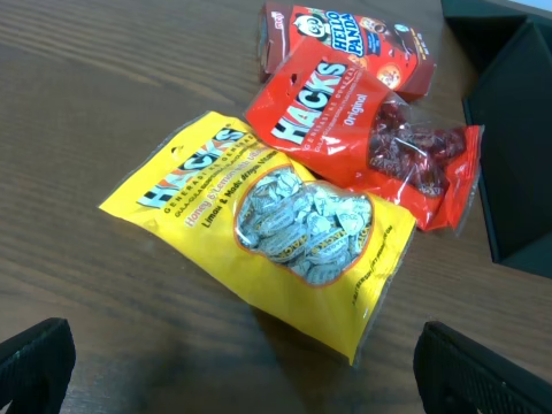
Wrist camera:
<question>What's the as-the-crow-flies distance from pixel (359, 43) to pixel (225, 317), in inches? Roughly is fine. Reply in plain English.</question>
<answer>Pixel (359, 43) and pixel (225, 317) sit about 9 inches from each other.</answer>
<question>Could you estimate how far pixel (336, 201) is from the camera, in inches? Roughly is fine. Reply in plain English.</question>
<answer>Measured from the camera, pixel (336, 201) is 8 inches away.</answer>
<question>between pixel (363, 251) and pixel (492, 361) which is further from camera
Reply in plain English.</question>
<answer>In terms of distance to the camera, between pixel (363, 251) and pixel (492, 361) the larger belongs to pixel (363, 251).</answer>
